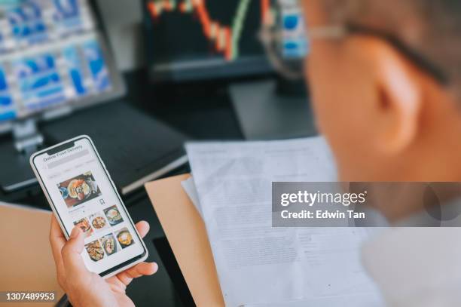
In the actual world, the monitor stand at (x=271, y=111) is how far from the smartphone at (x=89, y=204)? Roughly is fine. Reply in plain English.
Answer: Straight-line distance, the monitor stand at (x=271, y=111) to the smartphone at (x=89, y=204): 0.41 m.
Work out how far the smartphone is from the camera's viewpoint. Roughly is fine. Reply in plain English.
Answer: The range from the camera to the smartphone is 0.89 m.
Guess how far the monitor stand at (x=271, y=111) is from the lens. Roughly is fine. Reply in plain English.
Answer: The distance between the lens and the monitor stand at (x=271, y=111) is 1.22 m.
Does the spot at pixel (x=88, y=205) lie farther from the camera than the spot at pixel (x=127, y=115)? True or false?
Answer: false
how far apart the spot at pixel (x=407, y=261) and the spot at pixel (x=88, y=205)
Roughly is fine. Reply in plain English.
Answer: The spot at pixel (x=88, y=205) lies at a distance from the spot at pixel (x=407, y=261) of about 0.35 m.
distance from camera to the spot at pixel (x=165, y=261)? Roughly is fine. Reply in plain English.
Answer: From where the picture was taken, the spot at pixel (x=165, y=261) is about 0.93 m away.
